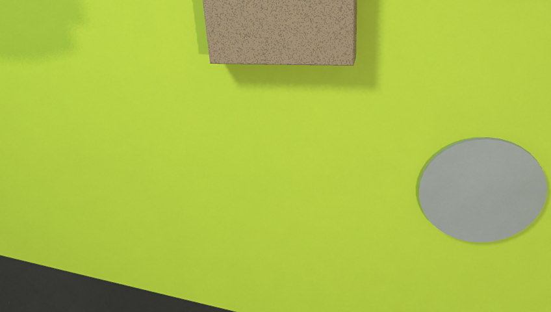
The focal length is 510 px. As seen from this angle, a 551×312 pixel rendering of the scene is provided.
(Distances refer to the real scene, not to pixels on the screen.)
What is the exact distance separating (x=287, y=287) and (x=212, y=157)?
157mm

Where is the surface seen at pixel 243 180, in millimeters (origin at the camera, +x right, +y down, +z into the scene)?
(-29, 22, 468)

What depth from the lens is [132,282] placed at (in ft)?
1.846

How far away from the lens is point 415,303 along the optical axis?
19.24 inches

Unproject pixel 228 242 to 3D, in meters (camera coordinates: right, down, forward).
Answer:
(-0.047, 0.086, 0.506)

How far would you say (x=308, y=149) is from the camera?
43.8 centimetres

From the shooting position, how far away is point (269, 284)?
0.519 metres

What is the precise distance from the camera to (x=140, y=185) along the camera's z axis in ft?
1.634

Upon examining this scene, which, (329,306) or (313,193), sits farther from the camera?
(329,306)

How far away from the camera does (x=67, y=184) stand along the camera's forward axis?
0.518 m

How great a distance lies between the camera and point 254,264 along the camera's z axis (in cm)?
51.1

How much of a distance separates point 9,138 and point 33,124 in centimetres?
3.7

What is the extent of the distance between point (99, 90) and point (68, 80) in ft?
0.098

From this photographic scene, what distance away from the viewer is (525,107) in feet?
1.253

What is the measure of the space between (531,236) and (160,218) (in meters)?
0.339

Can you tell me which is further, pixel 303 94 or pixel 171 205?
pixel 171 205

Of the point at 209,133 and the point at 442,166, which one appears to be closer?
the point at 442,166
